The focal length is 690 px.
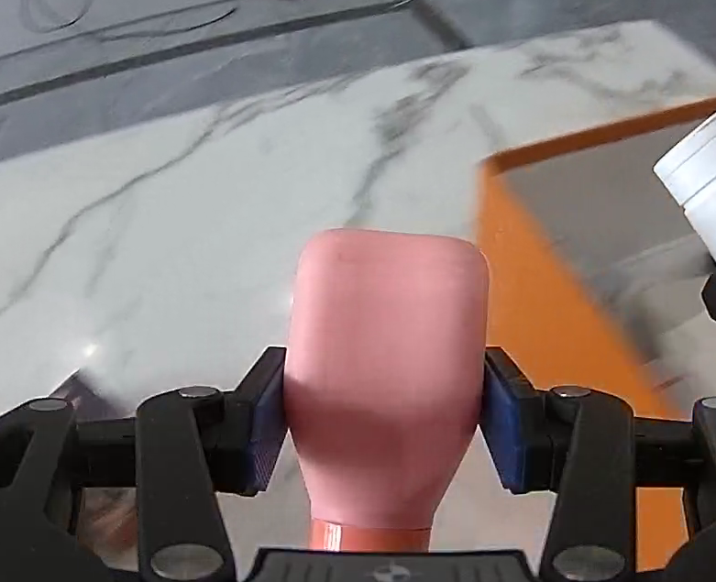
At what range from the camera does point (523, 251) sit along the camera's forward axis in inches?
11.79

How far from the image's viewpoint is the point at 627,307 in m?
0.368

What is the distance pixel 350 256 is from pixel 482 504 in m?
0.220

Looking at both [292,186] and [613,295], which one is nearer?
[613,295]

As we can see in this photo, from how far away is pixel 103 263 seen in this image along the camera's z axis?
0.440 meters

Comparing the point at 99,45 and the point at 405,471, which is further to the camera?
the point at 99,45

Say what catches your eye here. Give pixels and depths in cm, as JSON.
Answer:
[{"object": "orange box", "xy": [571, 313], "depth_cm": 27.4}, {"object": "marble table", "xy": [113, 231], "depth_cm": 46.1}, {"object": "pink bottle", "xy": [388, 350], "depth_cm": 13.2}]

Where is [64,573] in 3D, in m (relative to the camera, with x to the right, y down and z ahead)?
(-0.029, 0.028, 0.059)

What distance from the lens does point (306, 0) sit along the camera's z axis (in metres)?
1.593

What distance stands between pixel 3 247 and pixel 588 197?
398 mm

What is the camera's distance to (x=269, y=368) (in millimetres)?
135

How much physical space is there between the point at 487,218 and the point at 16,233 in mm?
344

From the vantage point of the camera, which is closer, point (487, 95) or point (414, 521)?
point (414, 521)

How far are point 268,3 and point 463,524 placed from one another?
154.5 cm

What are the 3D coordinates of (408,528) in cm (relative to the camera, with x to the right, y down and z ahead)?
(1.0, 5.1, 14.0)

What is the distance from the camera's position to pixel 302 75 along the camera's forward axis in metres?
1.351

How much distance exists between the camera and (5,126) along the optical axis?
1.294m

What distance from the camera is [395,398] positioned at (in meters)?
0.130
